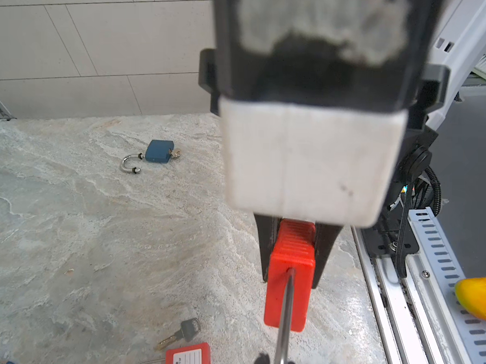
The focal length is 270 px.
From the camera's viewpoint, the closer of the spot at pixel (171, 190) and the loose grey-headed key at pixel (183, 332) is the loose grey-headed key at pixel (183, 332).
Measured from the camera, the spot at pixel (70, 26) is 58.3 cm away.
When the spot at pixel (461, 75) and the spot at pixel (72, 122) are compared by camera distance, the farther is the spot at pixel (72, 122).
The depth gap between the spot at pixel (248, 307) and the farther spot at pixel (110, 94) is 34.0 cm.
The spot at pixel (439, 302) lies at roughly 30.7 cm from the camera.
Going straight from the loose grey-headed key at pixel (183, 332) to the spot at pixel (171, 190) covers 22.4 cm.
